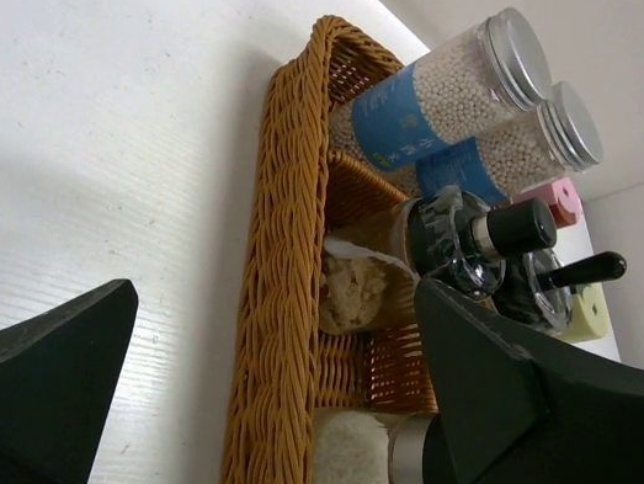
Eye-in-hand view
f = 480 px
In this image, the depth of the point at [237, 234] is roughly 0.288 meters.
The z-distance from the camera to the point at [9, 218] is 0.199 meters.
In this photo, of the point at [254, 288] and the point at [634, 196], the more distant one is the point at [634, 196].
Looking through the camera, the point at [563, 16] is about 0.585 meters away.
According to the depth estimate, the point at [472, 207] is 0.247 meters from the camera.
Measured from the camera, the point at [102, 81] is 0.252 meters away.
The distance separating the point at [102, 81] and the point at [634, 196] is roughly 0.922 meters.
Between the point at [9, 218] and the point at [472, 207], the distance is 0.217 meters.
